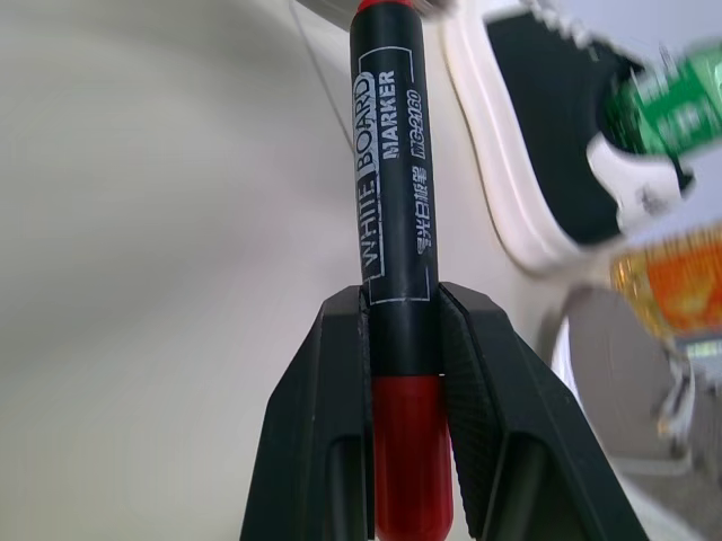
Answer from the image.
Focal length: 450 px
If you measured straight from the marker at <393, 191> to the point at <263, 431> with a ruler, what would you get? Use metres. Roughly 0.054 metres.
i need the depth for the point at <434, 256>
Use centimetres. Depth: 9.6 centimetres.
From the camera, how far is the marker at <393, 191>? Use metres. Roughly 0.093 metres from the viewpoint.
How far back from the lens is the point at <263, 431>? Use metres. Looks like 0.061 metres.
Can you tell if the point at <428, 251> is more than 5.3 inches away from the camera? no
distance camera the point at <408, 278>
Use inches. The camera is 3.6 inches from the point at <408, 278>.
